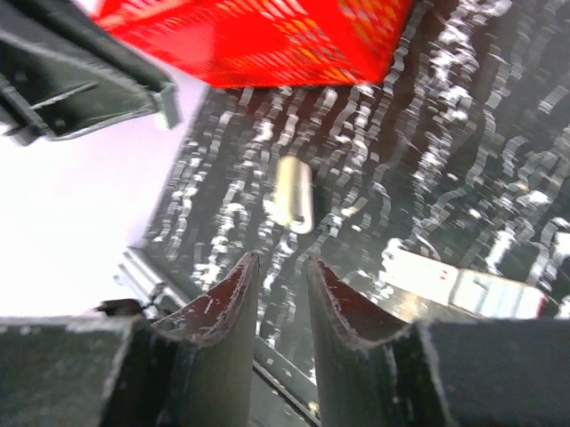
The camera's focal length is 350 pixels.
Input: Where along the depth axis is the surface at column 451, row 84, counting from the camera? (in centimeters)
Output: Roughly 40.9 cm from the viewpoint.
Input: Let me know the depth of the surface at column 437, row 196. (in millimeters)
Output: Its depth is about 389 mm.
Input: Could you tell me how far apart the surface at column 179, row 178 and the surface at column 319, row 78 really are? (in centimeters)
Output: Best guess: 37.3 cm.
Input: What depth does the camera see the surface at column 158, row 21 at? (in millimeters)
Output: About 446 mm.
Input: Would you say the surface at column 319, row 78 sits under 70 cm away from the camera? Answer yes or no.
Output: yes
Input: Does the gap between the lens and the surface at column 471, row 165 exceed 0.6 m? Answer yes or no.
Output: no
